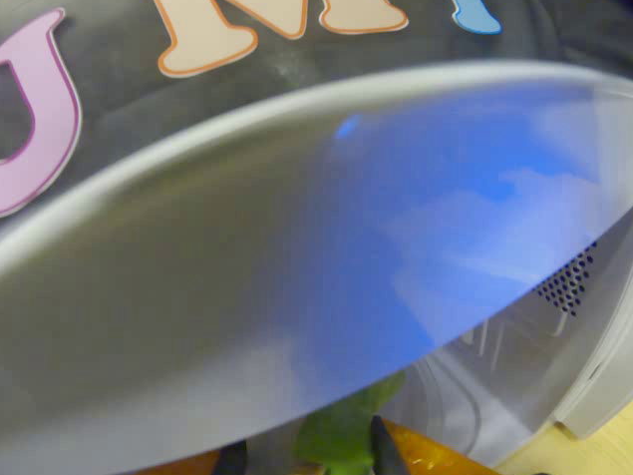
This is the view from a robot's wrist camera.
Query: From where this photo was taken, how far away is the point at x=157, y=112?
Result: 30.8 centimetres.
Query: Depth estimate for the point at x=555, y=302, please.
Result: 10.6 centimetres.
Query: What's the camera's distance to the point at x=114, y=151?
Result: 30.6 centimetres.
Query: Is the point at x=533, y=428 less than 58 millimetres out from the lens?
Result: No.
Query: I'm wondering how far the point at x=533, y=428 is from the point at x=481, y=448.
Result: 3.8 centimetres.
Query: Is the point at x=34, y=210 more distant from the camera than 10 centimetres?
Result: Yes.
